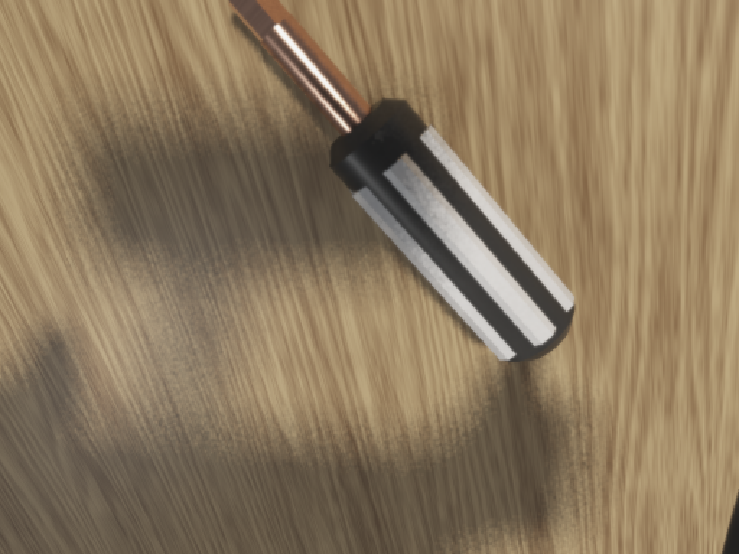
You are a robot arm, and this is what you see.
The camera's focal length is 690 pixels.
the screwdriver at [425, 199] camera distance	5.4 inches.
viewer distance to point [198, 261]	7.2 inches.
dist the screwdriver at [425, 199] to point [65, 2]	3.7 inches.
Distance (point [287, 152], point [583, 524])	5.4 inches.
